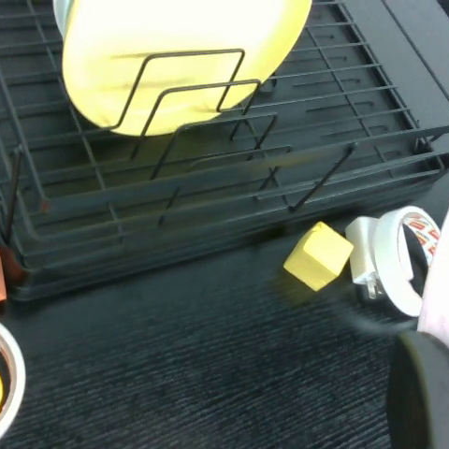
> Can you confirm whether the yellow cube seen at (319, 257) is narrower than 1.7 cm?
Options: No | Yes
No
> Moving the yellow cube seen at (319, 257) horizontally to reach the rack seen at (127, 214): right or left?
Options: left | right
left
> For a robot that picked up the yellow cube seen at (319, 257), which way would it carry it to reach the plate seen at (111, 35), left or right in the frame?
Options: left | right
left
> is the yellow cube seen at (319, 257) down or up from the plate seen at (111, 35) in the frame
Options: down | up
down
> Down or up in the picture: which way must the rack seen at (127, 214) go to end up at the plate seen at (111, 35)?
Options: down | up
up
